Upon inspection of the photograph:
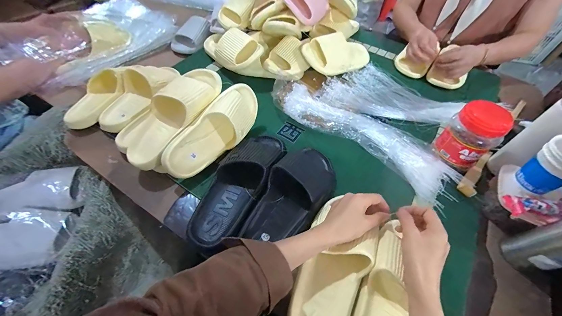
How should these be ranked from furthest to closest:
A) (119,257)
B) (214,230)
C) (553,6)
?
(553,6) > (119,257) > (214,230)

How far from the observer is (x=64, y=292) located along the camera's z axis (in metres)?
0.42

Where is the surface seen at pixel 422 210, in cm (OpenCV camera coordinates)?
(22.9, 8.5, 39.4)

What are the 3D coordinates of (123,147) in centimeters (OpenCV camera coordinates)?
(-33.2, -2.3, 51.3)

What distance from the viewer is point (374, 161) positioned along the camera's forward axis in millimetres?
634

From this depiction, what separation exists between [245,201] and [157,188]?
18.6 centimetres

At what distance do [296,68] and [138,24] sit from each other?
57.3 cm

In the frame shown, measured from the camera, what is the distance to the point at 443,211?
1.570 feet

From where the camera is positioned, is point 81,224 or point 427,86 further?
point 427,86

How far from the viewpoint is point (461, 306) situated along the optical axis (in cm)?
38.8

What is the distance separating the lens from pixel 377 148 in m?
0.56

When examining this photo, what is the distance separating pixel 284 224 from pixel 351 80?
47.7 centimetres

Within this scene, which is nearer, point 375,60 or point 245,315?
point 245,315

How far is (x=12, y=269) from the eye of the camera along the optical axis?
1.556 feet

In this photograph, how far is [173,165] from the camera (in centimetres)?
45.7

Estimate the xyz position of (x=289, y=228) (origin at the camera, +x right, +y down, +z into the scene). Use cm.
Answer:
(1.6, 12.7, 43.8)

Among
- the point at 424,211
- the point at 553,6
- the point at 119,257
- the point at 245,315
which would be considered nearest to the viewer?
the point at 245,315

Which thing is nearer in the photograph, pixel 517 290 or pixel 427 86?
pixel 517 290

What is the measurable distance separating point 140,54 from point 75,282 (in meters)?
0.68

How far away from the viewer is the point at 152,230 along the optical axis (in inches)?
21.70

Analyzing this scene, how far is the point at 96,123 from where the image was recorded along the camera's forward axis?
58.6cm

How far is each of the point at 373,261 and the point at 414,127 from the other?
413 millimetres

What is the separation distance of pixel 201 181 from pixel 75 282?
27.2 cm
